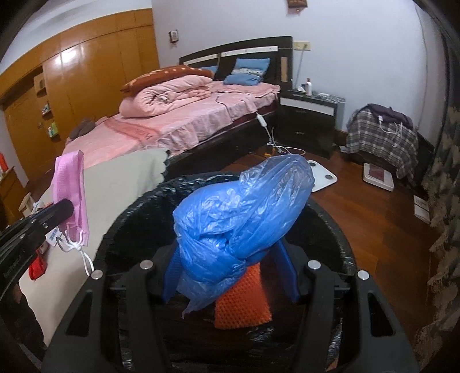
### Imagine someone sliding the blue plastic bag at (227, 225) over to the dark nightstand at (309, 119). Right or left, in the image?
right

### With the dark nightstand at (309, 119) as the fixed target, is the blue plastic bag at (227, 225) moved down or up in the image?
up

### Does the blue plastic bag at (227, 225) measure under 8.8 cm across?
Yep.

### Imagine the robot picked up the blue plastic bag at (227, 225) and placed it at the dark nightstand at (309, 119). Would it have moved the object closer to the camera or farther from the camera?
farther

